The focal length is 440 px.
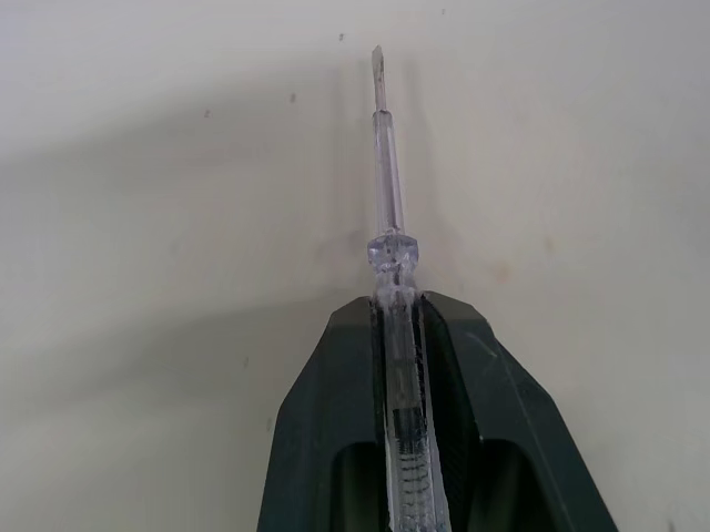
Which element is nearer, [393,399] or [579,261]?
[393,399]

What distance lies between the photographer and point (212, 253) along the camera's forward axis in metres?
0.112

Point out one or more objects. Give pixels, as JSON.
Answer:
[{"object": "clear screwdriver", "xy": [384, 166]}]

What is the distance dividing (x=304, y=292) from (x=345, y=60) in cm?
8.0

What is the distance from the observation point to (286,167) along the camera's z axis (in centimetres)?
12.2

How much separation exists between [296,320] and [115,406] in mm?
44

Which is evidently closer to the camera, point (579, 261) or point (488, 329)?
point (488, 329)

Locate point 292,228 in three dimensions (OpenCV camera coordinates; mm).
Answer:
(-17, -10, 115)

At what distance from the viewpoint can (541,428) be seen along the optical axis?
6.0cm

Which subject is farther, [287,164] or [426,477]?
[287,164]

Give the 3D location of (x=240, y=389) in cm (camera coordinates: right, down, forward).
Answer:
(-2.6, 2.7, 9.6)

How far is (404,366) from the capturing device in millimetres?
87

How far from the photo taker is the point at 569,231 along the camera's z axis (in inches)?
4.53

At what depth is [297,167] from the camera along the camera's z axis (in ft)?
0.401

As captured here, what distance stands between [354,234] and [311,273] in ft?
0.051

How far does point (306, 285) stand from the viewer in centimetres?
10.8

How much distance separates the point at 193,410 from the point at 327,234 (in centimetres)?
5.2

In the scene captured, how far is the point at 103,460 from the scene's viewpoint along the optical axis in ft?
0.298
